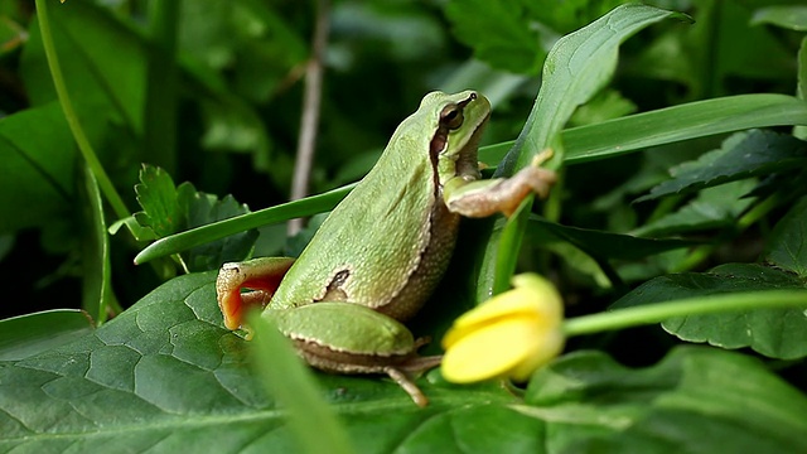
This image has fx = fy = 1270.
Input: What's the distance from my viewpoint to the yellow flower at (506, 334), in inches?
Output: approximately 5.5 in
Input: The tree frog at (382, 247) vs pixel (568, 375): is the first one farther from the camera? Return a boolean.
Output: true
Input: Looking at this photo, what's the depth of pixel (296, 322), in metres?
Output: approximately 0.176 m
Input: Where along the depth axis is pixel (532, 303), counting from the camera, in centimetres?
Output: approximately 13.7 cm
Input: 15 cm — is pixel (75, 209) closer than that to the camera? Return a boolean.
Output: false
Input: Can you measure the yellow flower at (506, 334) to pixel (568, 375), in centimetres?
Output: approximately 1.5 cm
